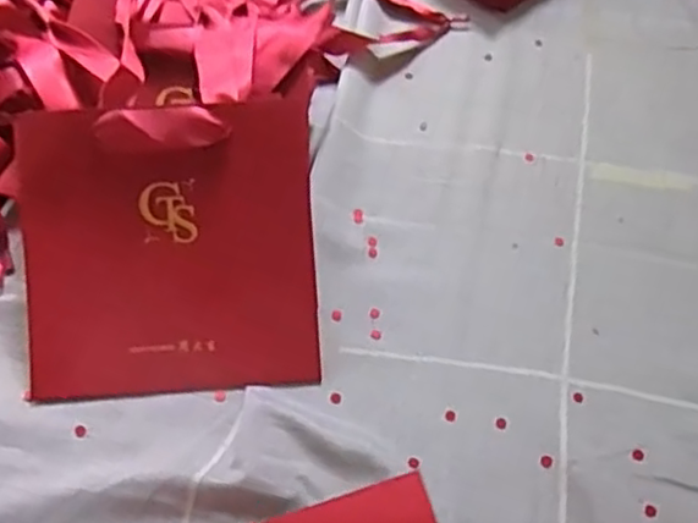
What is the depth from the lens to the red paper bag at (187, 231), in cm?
37.6
